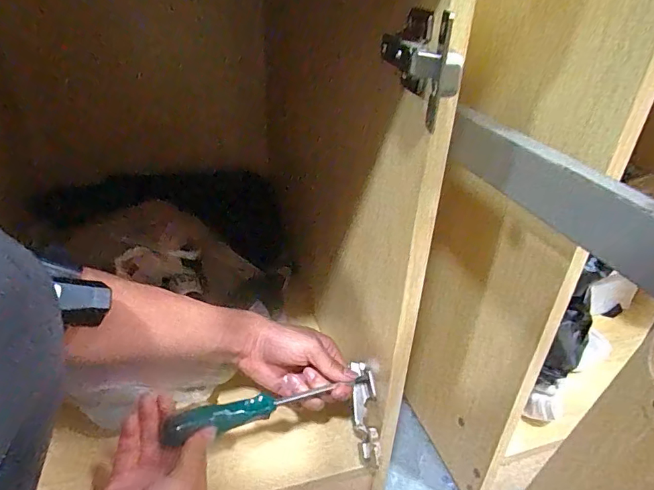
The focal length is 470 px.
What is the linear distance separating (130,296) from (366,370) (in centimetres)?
23.9

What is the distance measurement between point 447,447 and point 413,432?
0.057 meters

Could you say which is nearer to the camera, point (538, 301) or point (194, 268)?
point (538, 301)

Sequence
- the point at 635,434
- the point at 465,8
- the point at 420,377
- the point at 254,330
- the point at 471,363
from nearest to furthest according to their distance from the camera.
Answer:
the point at 635,434 < the point at 465,8 < the point at 254,330 < the point at 471,363 < the point at 420,377

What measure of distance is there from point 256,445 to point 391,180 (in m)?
0.318

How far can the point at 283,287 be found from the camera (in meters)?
0.709

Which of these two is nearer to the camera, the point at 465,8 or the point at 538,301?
the point at 465,8

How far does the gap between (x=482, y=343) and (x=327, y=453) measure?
203 mm

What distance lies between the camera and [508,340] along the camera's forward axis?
0.458 metres

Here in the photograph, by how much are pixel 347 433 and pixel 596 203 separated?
0.363m

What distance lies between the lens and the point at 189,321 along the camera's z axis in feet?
1.405

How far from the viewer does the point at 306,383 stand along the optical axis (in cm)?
46.4

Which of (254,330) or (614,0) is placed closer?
(614,0)

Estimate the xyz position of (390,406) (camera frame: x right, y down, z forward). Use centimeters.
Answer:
(6.5, 16.5, 47.6)

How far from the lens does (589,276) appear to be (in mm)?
530

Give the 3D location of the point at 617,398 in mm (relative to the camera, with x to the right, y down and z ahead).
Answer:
(147, 78, 237)

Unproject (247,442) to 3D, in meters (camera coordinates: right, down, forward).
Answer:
(-0.085, 0.212, 0.501)

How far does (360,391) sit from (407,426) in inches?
8.10

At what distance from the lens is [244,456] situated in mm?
488

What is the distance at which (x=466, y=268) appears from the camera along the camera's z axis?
52.4 cm

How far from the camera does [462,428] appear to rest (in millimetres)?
549

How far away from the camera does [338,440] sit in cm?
51.0

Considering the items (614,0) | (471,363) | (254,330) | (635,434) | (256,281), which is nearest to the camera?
(635,434)
